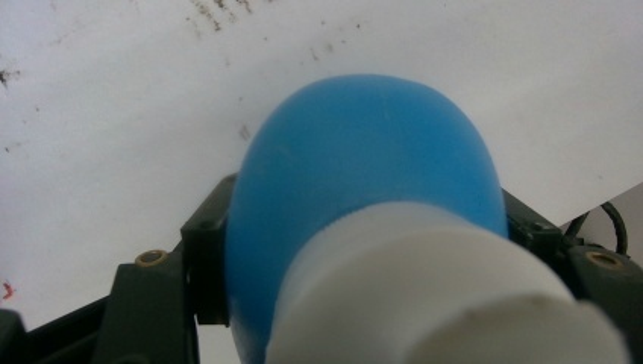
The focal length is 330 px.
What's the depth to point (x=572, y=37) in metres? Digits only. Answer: 0.214
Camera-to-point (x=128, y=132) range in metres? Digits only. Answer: 0.203
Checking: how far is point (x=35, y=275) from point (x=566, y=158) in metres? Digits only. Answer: 0.366
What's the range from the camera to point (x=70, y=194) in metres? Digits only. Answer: 0.207
